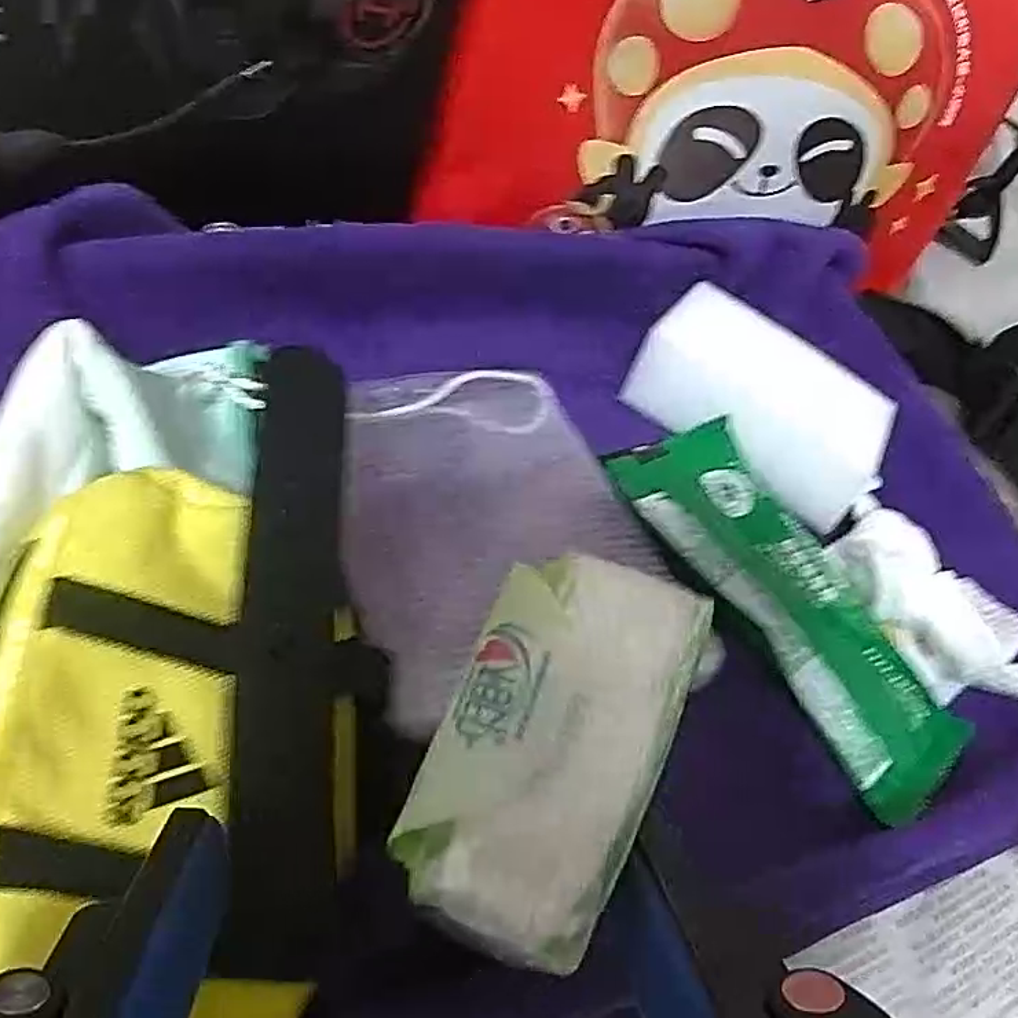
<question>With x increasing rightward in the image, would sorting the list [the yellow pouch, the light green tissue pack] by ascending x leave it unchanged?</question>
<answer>yes</answer>
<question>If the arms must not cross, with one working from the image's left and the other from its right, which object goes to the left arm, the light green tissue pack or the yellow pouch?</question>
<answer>the yellow pouch</answer>
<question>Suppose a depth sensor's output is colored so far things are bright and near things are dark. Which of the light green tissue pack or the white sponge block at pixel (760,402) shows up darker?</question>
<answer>the light green tissue pack</answer>
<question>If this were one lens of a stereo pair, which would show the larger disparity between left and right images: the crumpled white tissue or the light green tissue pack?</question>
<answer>the light green tissue pack</answer>
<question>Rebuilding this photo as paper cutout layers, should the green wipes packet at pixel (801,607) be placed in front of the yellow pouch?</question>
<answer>no</answer>
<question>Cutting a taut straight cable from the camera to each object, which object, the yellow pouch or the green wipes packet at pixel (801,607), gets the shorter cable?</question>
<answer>the yellow pouch</answer>
